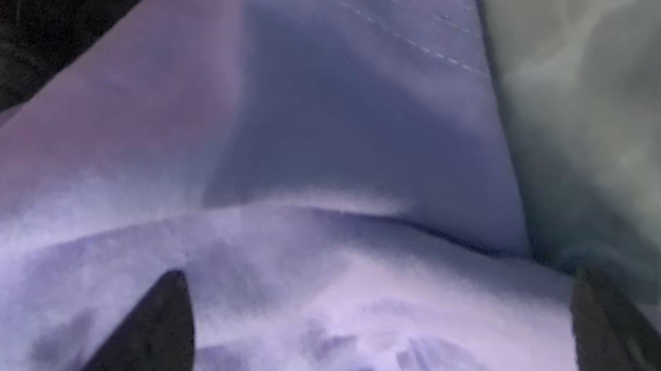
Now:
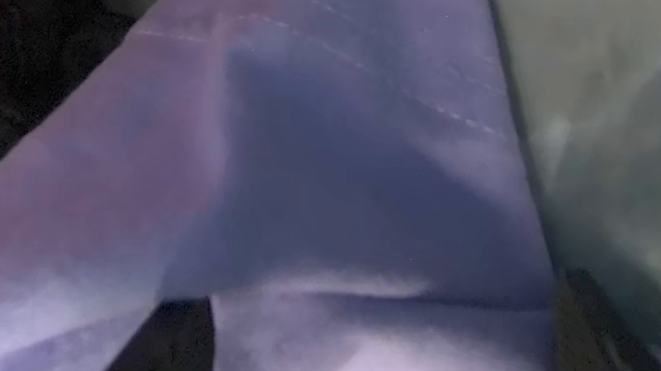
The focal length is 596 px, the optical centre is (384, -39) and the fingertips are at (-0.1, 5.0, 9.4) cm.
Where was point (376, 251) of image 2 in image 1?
[370, 174]
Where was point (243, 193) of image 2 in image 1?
[258, 118]
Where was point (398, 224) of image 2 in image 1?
[389, 151]
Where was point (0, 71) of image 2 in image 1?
[24, 26]
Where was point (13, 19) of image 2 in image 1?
out of view
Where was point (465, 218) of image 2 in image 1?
[446, 147]
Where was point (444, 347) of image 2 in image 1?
[424, 274]
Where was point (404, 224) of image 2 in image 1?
[394, 152]
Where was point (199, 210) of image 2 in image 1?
[219, 130]
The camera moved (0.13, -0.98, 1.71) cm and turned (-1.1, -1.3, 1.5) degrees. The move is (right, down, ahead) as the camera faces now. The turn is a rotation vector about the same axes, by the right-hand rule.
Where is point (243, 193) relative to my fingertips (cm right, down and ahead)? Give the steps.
In image 1: (258, 118)
Lens distortion: small
Without the rotation = (258, 118) rotated by (1.1, 1.3, -1.5) degrees = (277, 108)
Shift in y = 108 - 193 = -85 px
Pixels from centre = 108 - (-39) = 147 px
Depth = (focal length * move down - pixels from centre * move ahead) / shift = (596 * (-0.98) - 147 * 1.71) / (-85) = (-584.08 - 251.37) / (-85) = -835.45 / (-85) = 9.8 cm
Right of the camera: about -2.3 cm
Down from the camera: about 3.6 cm
From the fingertips = (right, down, depth) - fingertips = (-2.3, 3.6, 9.8) - (-0.1, 5.0, 9.4) = (-2.2, -1.4, 0.4) cm
If I closed now, would that point be between the fingertips? maybe
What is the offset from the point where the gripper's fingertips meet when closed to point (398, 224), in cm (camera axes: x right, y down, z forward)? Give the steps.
In image 1: (389, 151)
Lens distortion: small
Without the rotation = (389, 151) rotated by (1.1, 1.3, -1.5) degrees = (407, 138)
Shift in y = 138 - 224 = -86 px
Pixels from centre = 138 - (-39) = 177 px
Depth = (focal length * move down - pixels from centre * move ahead) / shift = (596 * (-0.98) - 177 * 1.71) / (-86) = (-584.08 - 302.67) / (-86) = -886.75 / (-86) = 10.3 cm
Right of the camera: about 0.2 cm
Down from the camera: about 4.3 cm
From the fingertips = (right, down, depth) - fingertips = (0.2, 4.3, 10.3) - (-0.1, 5.0, 9.4) = (0.3, -0.7, 0.9) cm
If I closed now, would that point be between the fingertips? maybe
